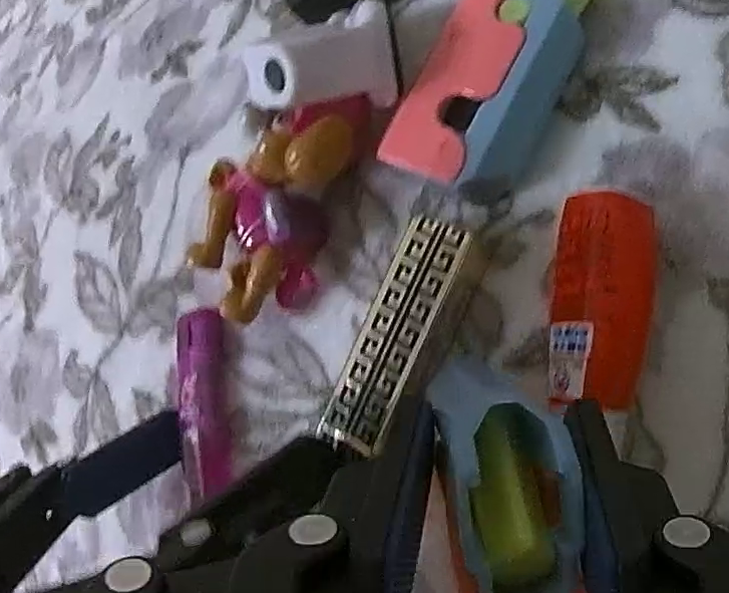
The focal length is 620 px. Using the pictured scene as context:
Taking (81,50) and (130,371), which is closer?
(130,371)

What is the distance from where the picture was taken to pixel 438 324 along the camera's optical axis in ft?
0.530

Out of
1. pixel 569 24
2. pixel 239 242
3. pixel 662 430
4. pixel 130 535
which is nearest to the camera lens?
pixel 662 430

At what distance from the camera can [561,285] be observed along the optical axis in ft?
0.463

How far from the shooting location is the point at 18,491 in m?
0.170

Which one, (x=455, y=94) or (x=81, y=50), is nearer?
(x=455, y=94)

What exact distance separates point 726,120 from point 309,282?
0.132 m

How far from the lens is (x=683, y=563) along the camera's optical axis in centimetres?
6.6

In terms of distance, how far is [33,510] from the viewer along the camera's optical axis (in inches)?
6.51

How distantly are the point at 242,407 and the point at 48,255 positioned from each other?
17.0 cm

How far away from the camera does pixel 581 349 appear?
5.20 inches

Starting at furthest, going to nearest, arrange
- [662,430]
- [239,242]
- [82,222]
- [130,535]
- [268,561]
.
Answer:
[82,222], [130,535], [239,242], [662,430], [268,561]

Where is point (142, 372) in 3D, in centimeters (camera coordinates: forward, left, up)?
(23.8, 9.0, -3.1)

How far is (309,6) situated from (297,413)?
141 mm

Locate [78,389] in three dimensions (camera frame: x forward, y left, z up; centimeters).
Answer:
(26.1, 13.3, -4.3)

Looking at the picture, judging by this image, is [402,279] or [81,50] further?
[81,50]

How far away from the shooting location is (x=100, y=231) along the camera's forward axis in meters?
0.277

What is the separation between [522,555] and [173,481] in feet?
0.553

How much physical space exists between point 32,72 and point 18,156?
79mm

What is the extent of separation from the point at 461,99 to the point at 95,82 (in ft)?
0.826

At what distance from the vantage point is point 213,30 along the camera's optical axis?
0.885 feet

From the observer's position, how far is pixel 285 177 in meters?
0.185

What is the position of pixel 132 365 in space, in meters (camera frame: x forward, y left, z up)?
(0.242, 0.096, -0.029)
